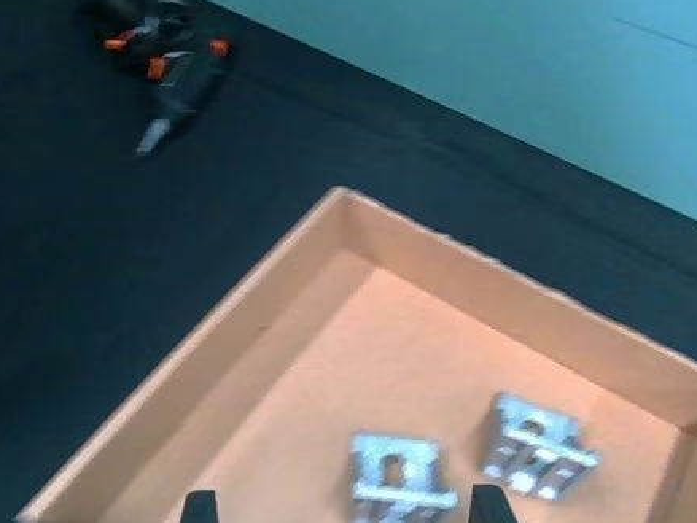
### How far does point (123, 142) lie from the point of view of this shot? (in meters)
0.380

### Find the distance between point (50, 258) and the camera. (in meters)
0.320

### How far is point (654, 232) located from point (136, 387)? (in meters)
0.291

